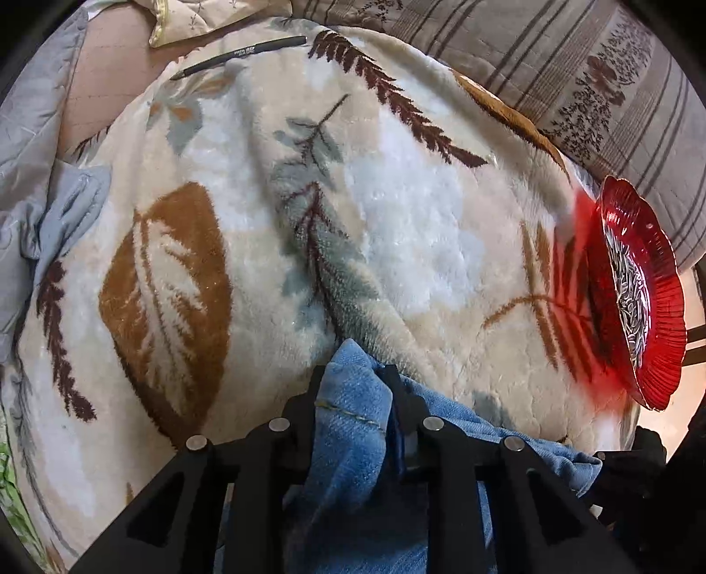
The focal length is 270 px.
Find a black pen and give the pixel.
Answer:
[243,53]

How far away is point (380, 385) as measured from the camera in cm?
9.6

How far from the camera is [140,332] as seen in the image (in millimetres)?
117

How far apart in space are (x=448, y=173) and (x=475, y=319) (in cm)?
9.9

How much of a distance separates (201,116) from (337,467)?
0.816 feet

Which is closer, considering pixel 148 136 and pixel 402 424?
pixel 402 424

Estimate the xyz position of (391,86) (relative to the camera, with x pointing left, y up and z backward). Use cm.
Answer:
(-3.3, 18.7, -17.6)

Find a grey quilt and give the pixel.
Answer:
[27,133]

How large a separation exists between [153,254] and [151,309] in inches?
1.30

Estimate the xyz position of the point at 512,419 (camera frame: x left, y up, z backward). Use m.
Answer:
(-0.094, -0.068, -0.130)

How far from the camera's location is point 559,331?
0.14m

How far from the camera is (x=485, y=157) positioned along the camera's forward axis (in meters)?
0.17

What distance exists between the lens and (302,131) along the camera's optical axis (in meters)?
0.15

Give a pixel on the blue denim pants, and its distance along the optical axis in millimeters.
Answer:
(349, 446), 75 millimeters

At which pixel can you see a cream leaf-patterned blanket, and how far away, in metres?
[419,221], 0.150 metres

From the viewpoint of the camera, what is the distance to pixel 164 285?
4.90 inches

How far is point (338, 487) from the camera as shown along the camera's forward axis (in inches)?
2.72

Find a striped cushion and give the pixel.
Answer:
(574, 66)

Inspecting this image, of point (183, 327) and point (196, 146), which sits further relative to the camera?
point (196, 146)

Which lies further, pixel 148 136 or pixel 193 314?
pixel 148 136

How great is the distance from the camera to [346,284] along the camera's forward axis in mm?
127

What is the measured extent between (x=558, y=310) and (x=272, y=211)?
190 millimetres
